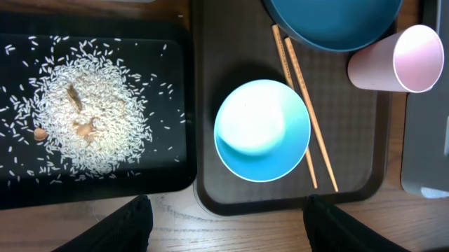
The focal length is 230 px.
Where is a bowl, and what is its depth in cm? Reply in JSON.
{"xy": [262, 120], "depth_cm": 31.1}
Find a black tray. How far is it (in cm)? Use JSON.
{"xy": [167, 175], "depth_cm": 29.0}
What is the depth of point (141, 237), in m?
0.087
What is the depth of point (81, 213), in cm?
27.5
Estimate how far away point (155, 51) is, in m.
0.275
